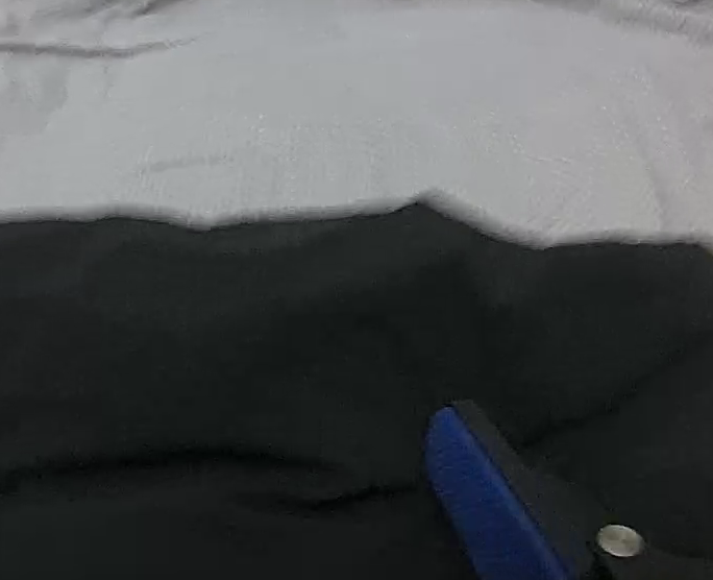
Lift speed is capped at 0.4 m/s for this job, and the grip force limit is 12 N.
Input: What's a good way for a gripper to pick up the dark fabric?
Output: Pinch a raised fold gently and lift slowly so the cloth doesn't slip or snag.
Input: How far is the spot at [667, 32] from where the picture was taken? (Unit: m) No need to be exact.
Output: 0.46 m
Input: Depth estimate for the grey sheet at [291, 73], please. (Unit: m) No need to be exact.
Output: 0.44 m
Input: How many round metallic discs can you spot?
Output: Just one
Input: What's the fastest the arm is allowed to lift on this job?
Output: 0.4 m/s
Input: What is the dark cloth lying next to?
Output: A pale grey or white fabric
